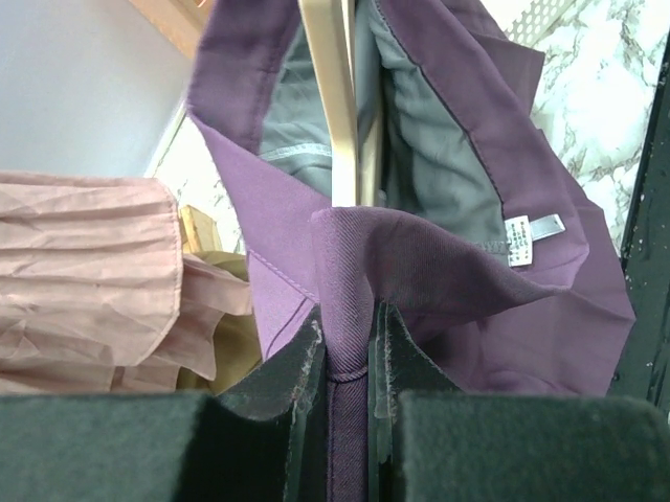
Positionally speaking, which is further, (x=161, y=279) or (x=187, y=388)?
(x=187, y=388)

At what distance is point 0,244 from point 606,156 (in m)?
0.53

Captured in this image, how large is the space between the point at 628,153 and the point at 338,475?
0.49m

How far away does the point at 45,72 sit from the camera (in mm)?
669

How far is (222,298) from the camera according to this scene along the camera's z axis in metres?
0.41

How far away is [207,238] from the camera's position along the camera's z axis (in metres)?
0.65

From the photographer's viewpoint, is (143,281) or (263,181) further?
(143,281)

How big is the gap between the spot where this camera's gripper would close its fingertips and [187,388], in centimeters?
38.8

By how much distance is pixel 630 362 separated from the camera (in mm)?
385

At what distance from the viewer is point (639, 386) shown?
1.237ft

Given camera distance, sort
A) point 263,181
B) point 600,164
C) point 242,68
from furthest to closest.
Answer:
point 600,164, point 242,68, point 263,181

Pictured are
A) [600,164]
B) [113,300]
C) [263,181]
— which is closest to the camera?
[263,181]

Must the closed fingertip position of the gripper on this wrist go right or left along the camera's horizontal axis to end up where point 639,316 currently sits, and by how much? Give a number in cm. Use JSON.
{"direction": "right", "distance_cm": 27.7}

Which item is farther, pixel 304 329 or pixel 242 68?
pixel 242 68

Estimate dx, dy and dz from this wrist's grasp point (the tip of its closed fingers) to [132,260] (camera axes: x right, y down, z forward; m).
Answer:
(-0.152, -0.013, 0.190)

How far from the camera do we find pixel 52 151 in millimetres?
699

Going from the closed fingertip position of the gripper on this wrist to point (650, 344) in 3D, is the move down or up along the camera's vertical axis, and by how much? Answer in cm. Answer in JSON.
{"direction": "down", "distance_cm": 6.5}

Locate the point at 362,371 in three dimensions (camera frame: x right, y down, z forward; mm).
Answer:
(6, 27, 102)

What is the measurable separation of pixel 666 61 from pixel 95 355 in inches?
24.79

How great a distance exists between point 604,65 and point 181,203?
622 millimetres

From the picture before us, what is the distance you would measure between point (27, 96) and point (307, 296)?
67.9 centimetres

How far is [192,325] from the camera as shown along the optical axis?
1.390ft

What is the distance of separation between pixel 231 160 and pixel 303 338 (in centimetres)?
9.6

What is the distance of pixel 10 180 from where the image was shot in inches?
11.89

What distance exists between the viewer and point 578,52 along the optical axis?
51.8 cm

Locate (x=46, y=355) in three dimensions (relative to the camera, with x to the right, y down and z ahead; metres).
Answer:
(-0.208, 0.076, 0.347)

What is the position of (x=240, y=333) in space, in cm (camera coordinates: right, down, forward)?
(-10.8, 9.5, 53.4)
